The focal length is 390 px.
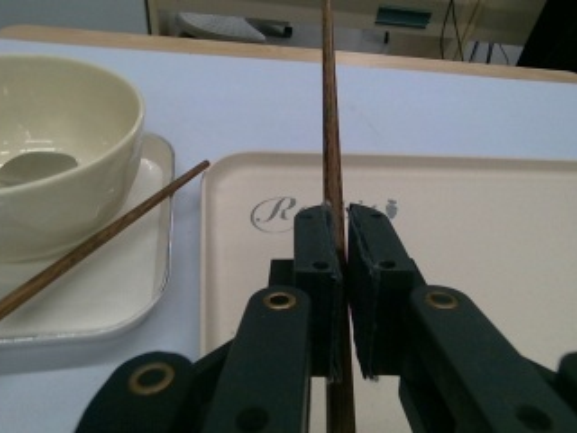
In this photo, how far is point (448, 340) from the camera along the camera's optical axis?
6.0cm

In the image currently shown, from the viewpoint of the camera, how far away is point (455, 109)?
394mm

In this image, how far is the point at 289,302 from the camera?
0.07 metres

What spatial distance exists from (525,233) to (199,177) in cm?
22.8

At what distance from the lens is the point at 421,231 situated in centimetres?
25.3

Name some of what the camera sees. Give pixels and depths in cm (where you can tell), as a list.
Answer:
- beige rabbit tray (502, 253): 25.0 cm
- spoon (35, 166): 21.8 cm
- cream bowl (51, 206): 15.7 cm
- brown chopstick (330, 118)
- square plate (128, 289): 19.4 cm

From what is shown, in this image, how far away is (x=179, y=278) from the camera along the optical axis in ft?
0.67

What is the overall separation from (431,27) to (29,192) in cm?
163.2

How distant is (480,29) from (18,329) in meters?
1.73

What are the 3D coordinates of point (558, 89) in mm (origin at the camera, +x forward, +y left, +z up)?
(475, -336, 158)

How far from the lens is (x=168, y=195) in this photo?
0.22 meters

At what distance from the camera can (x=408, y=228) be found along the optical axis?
0.25 m

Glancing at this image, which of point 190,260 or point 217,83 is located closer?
point 190,260

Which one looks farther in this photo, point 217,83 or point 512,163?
point 217,83

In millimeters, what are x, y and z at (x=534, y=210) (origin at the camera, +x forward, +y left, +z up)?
(287, -185, 5)

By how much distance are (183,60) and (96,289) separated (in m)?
0.27

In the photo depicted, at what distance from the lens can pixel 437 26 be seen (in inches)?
57.66

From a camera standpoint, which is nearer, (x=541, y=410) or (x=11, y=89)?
(x=541, y=410)
